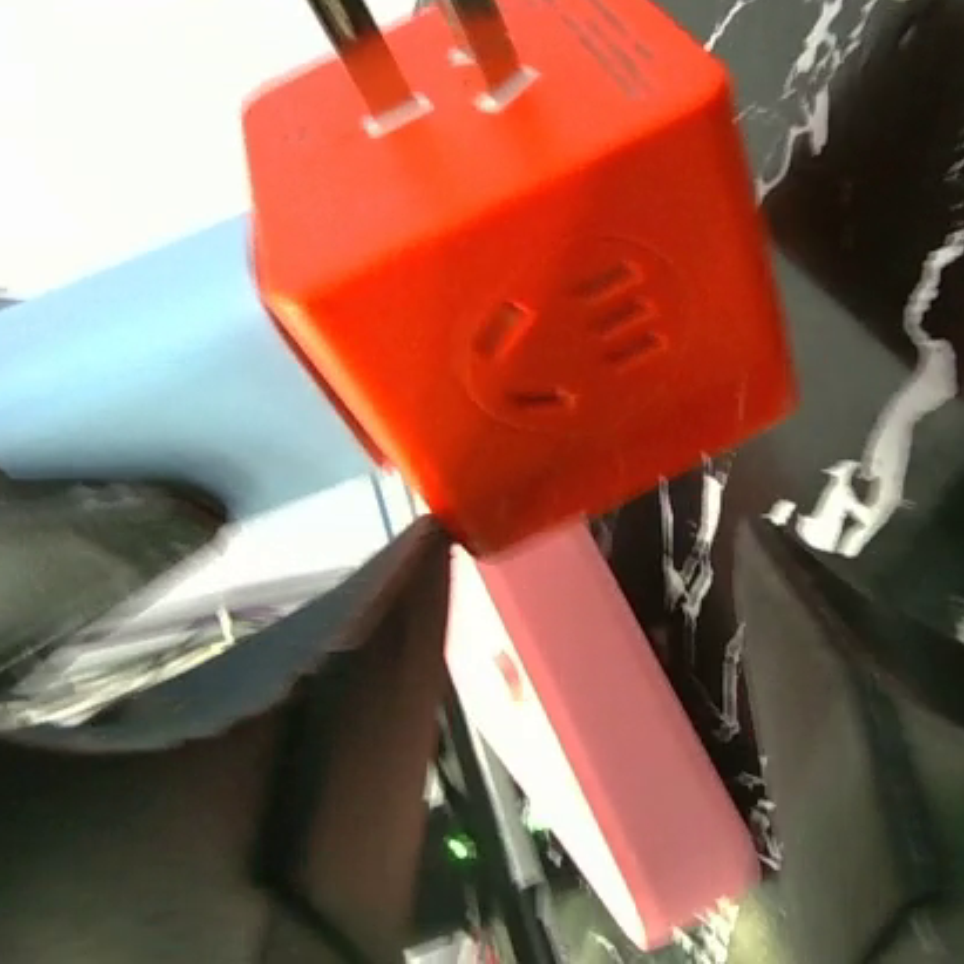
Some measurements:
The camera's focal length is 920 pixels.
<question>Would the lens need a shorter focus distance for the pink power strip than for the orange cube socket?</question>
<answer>No.</answer>
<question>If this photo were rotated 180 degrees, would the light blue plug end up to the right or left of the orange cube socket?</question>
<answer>Right.</answer>
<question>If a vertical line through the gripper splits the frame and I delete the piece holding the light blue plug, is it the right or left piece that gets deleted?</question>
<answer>Left.</answer>
